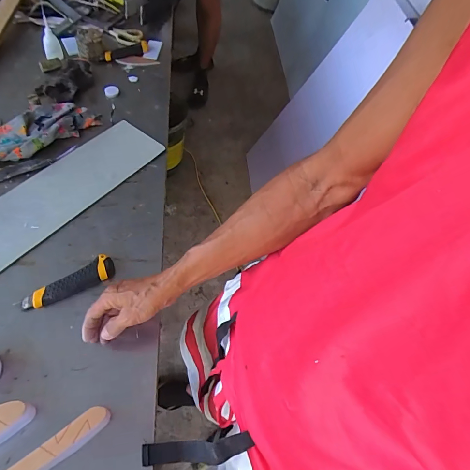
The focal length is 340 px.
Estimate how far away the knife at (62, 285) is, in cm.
56.4
